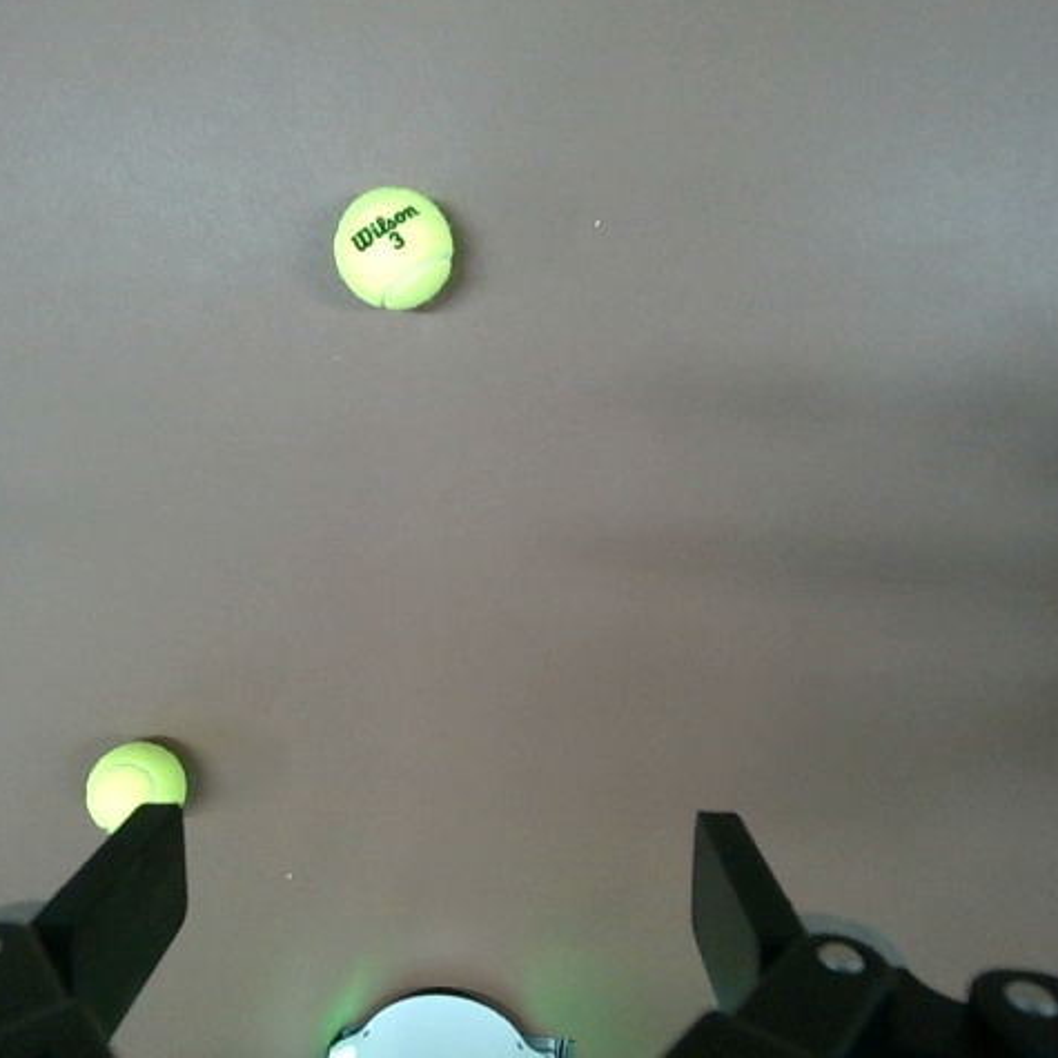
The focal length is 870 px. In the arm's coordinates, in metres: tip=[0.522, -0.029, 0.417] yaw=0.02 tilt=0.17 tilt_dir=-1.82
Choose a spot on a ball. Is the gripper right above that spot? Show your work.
Ball: at (390, 239)
Where the gripper would land: (508, 469)
Offset right in the image: about -0.062 m
Offset up in the image: about 0.142 m
Image right, in the arm's axes = (cos(yaw), sin(yaw)) = (cos(0.02), sin(0.02)) = (1.000, 0.020)
Image up, in the arm's axes = (-sin(yaw), cos(yaw)) = (-0.020, 1.000)
Move = offset right * image right + offset up * image up = -0.062 * (1.000, 0.020) + 0.142 * (-0.020, 1.000) = (-0.065, 0.141) m
New position = tip + move = (0.522, -0.029) + (-0.065, 0.141) = (0.457, 0.112) m
Distance to move = sqrt((-0.065)^2 + 0.141^2) = 0.155 m
Lined up (within 0.02 m)? 0.155 >= 0.02, so no
